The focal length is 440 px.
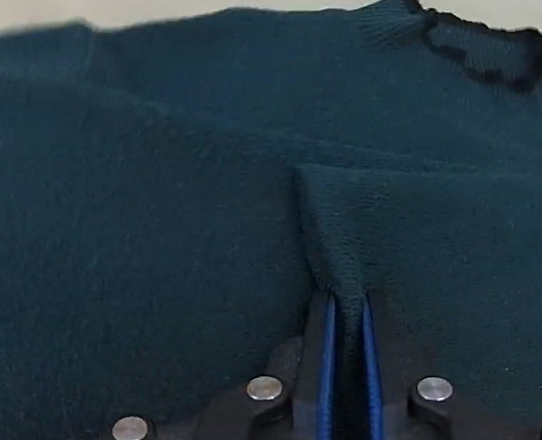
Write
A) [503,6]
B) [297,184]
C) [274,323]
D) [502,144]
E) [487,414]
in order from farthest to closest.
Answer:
[503,6] → [502,144] → [297,184] → [274,323] → [487,414]

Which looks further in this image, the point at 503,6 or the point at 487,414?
the point at 503,6

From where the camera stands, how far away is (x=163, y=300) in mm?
102

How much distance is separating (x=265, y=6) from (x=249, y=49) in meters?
0.04

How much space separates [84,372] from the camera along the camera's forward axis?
89 mm

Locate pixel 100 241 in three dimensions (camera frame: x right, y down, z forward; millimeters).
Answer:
(-42, 6, 103)

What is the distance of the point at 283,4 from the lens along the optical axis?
0.19 m

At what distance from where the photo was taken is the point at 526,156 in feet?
0.57

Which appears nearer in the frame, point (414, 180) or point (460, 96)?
point (414, 180)

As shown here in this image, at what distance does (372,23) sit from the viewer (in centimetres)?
18.3

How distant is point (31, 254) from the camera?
95 mm

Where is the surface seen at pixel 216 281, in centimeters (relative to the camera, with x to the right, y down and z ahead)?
(-1.4, 1.5, 10.8)

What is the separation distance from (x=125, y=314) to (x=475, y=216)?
115 mm

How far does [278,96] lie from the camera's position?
5.90 inches

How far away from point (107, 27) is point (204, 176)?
0.08m

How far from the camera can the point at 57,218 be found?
10.1 centimetres

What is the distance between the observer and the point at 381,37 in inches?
7.12

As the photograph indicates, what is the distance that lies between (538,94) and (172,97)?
191mm

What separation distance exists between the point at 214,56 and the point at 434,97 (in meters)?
0.10

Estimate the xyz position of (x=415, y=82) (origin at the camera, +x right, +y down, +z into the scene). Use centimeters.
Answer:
(6.2, -6.0, 17.6)

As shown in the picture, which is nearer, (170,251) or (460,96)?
(170,251)

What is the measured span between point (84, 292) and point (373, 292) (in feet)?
0.23

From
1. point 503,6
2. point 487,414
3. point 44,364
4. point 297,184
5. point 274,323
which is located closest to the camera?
point 487,414
